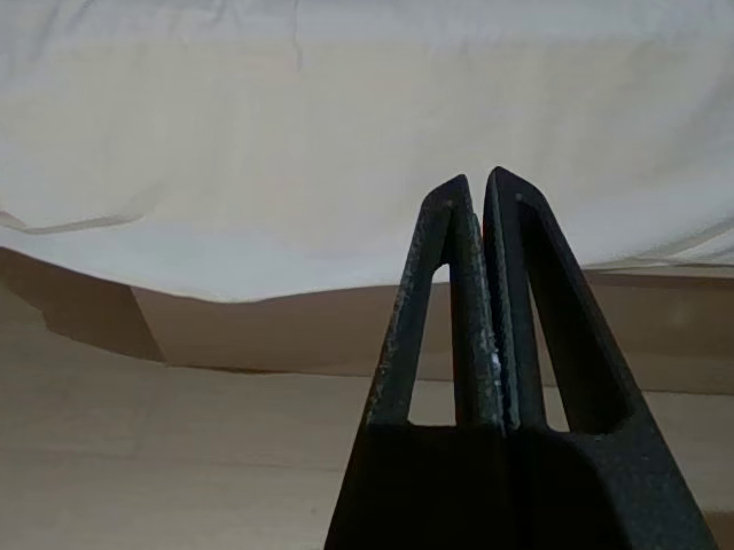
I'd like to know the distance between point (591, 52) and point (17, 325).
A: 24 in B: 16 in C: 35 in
C: 35 in
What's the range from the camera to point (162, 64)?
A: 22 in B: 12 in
A: 22 in
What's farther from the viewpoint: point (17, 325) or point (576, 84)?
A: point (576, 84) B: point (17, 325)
B: point (17, 325)
